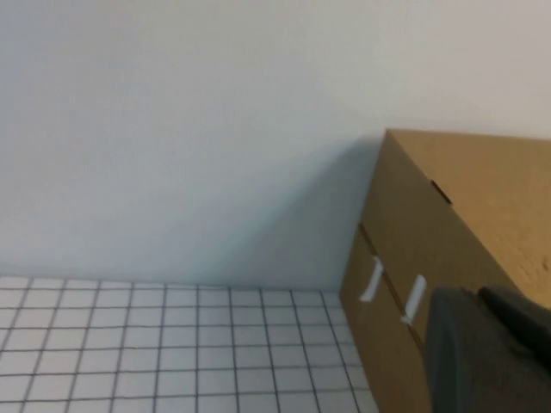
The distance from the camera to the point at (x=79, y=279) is 74.0cm.
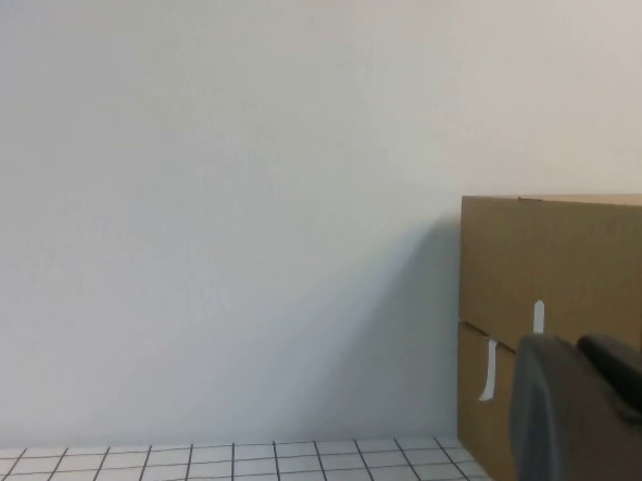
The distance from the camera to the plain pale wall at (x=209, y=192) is 57.1cm.
